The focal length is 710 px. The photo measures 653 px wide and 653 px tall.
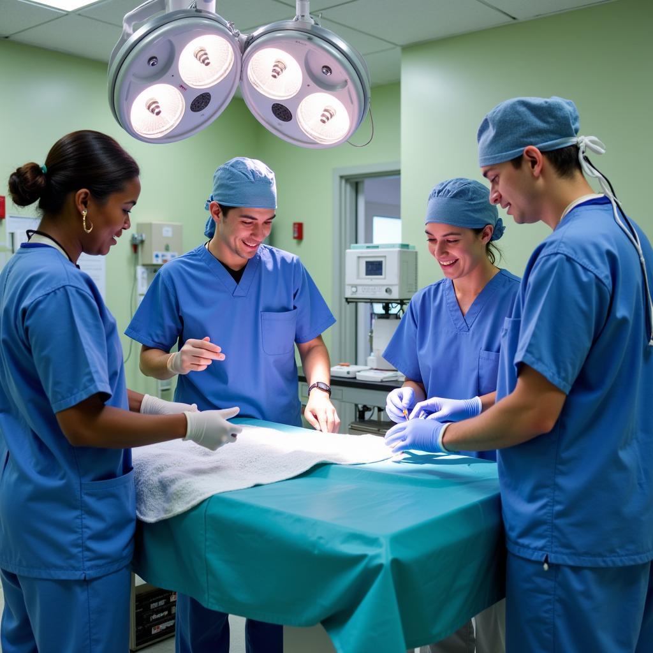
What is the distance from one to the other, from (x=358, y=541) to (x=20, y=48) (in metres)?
3.71

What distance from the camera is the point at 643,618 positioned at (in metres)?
1.38

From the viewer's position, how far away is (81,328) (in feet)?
4.21

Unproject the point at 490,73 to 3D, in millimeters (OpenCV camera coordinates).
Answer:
(823, -1268, 3559)

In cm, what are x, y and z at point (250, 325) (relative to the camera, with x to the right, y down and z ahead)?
(-23, 0, 218)

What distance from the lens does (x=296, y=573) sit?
1.20 metres

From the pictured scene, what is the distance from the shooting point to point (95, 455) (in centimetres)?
136

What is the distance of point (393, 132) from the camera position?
4613 mm

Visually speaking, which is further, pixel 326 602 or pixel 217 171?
pixel 217 171

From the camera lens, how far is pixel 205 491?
4.60 ft

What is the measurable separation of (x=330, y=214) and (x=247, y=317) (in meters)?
2.86

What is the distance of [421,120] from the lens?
3.82m

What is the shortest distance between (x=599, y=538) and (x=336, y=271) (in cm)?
380

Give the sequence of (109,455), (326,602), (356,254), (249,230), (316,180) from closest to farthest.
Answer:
(326,602)
(109,455)
(249,230)
(356,254)
(316,180)

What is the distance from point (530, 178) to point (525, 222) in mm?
92

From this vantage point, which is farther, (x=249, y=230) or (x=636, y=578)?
(x=249, y=230)

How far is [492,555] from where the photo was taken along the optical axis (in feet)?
4.43

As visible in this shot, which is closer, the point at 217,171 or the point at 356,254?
the point at 217,171

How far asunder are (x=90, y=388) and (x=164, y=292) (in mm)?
915

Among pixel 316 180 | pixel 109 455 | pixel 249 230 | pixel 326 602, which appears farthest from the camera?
pixel 316 180

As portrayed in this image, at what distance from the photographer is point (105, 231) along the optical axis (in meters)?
1.45

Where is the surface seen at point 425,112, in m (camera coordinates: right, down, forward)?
(0.53, -1.14, 3.80)

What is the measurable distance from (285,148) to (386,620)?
444 cm
